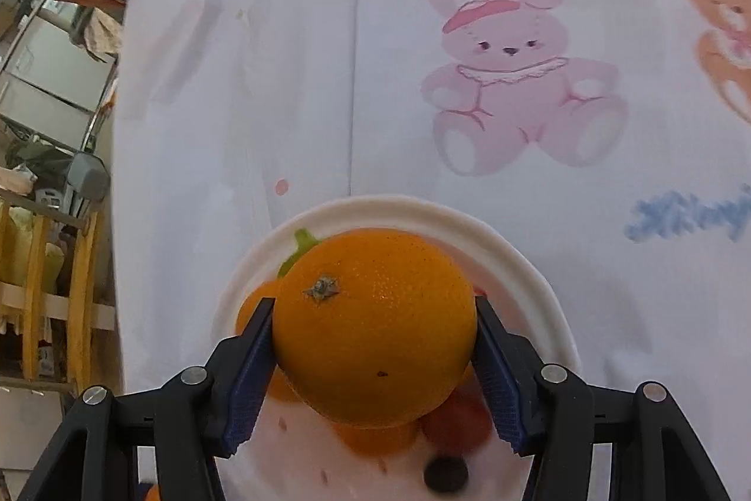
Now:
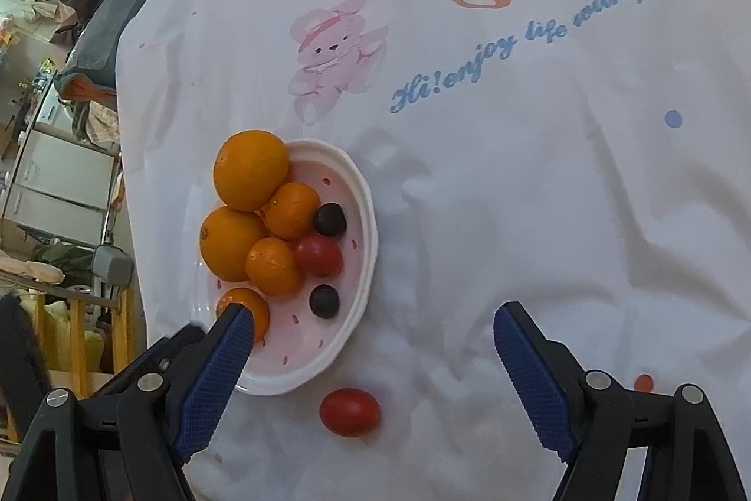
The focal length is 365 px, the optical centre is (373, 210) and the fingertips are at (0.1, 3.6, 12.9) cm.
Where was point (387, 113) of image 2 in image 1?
[620, 235]
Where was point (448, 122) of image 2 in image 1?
[707, 303]
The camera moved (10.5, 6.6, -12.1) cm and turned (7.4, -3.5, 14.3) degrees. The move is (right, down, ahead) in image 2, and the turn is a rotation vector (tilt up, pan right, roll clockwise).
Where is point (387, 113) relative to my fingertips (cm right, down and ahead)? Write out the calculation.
Same point in image 1: (620, 235)
Lens distortion: too large to triangulate
Depth by eye ≈ 24.8 cm
Right of the camera ≈ 1.0 cm
Down from the camera ≈ -6.8 cm
Offset = (right, down, depth) - fingertips = (1.0, -6.8, 24.8) - (0.1, 3.6, 12.9) = (0.9, -10.4, 11.9) cm
Is that point where the fingertips would close? no
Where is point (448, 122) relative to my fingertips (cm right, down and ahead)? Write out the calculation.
Same point in image 1: (707, 303)
Lens distortion: too large to triangulate
Depth by eye ≈ 22.0 cm
Right of the camera ≈ 4.7 cm
Down from the camera ≈ -5.5 cm
Offset = (right, down, depth) - fingertips = (4.7, -5.5, 22.0) - (0.1, 3.6, 12.9) = (4.6, -9.1, 9.1) cm
Is that point where the fingertips would close? no
